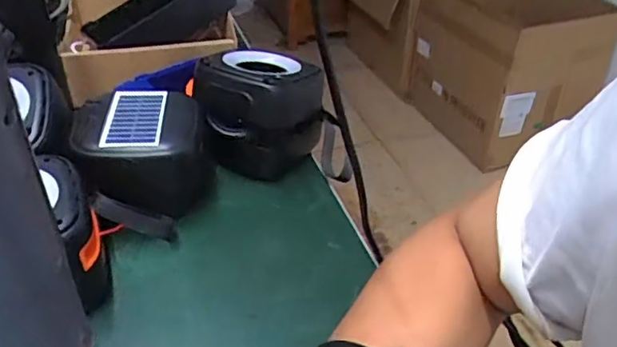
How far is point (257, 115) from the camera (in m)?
0.544
